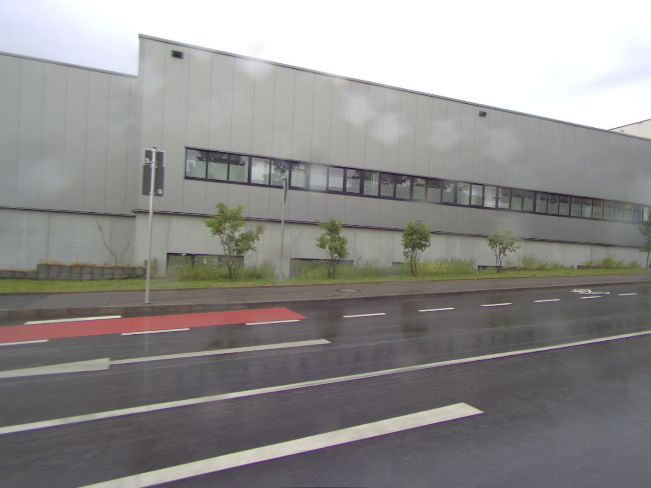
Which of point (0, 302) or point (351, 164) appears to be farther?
point (351, 164)

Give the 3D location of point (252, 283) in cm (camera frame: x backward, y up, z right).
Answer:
(-1102, -105, -201)

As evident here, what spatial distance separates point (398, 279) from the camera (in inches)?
519

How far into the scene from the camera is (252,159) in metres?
19.7

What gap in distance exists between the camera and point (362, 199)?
70.0 feet

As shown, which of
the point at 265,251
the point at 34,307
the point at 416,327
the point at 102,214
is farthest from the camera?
the point at 102,214

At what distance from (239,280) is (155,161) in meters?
4.60

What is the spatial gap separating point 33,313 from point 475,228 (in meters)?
21.9

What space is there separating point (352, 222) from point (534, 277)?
9206 mm

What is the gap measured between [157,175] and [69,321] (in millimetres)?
3270

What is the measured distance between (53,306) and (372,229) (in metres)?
16.2

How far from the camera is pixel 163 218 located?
1821 cm

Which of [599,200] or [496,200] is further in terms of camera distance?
[599,200]

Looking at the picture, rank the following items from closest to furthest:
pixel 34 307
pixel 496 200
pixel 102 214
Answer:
pixel 34 307 < pixel 102 214 < pixel 496 200

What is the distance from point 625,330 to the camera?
285 inches

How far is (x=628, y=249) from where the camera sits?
94.1ft

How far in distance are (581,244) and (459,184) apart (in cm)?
1048

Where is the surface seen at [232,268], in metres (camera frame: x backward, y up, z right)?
(-14.01, -0.81, -3.24)

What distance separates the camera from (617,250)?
28.2 meters

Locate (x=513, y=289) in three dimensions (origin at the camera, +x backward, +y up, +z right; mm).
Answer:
(-12758, -1394, 5997)

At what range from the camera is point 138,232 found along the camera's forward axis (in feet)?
58.7

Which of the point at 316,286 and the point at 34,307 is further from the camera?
the point at 316,286

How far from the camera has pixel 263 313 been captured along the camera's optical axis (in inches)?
320
